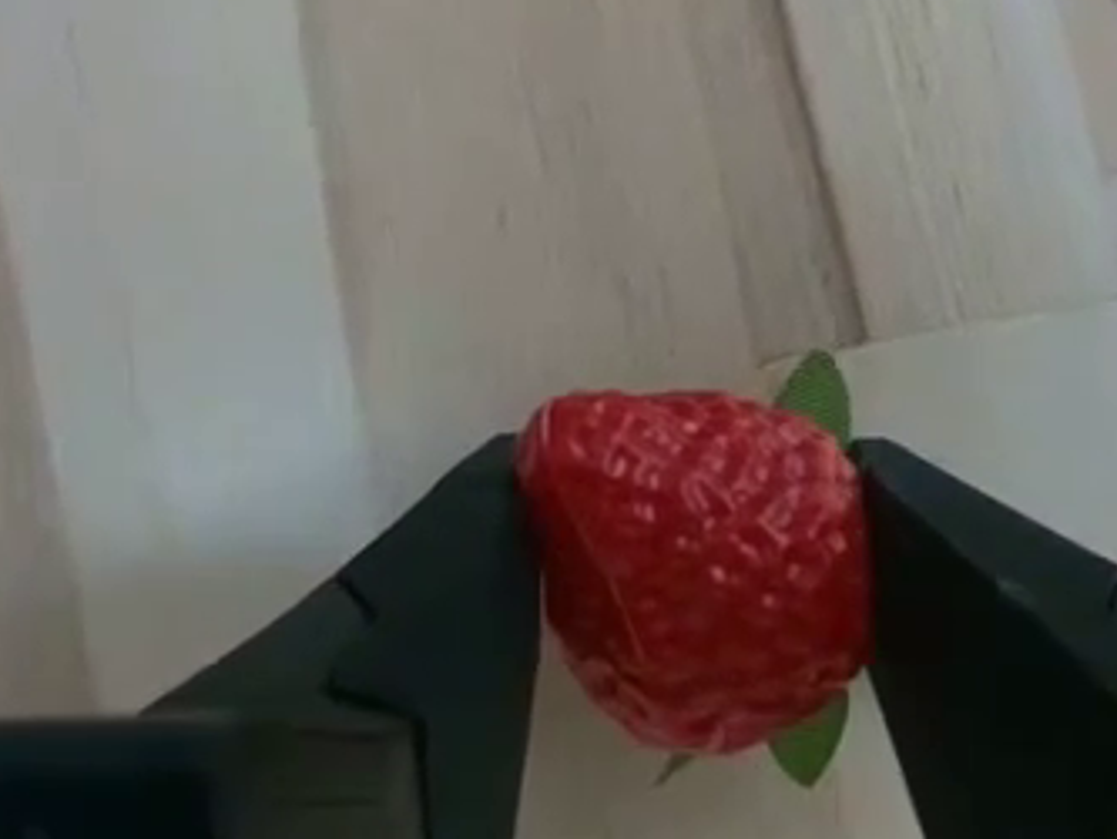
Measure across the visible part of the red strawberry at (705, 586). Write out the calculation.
True size ~ 3.2 cm
Edges: (675, 394), (732, 752)
Apparent size = sqrt((732 - 675)**2 + (752 - 394)**2) = 363 px
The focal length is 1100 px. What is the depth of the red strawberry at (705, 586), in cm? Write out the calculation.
Distance from the camera = focal length * true size / apparent size = 1100 * 3.2 / 363 = 9.7 cm
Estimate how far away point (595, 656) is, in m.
0.095
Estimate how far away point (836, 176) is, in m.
0.125
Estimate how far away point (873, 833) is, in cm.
11.6
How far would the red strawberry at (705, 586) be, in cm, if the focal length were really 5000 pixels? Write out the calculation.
Distance from the camera = focal length * true size / apparent size = 5000 * 3.2 / 363 = 44.1 cm
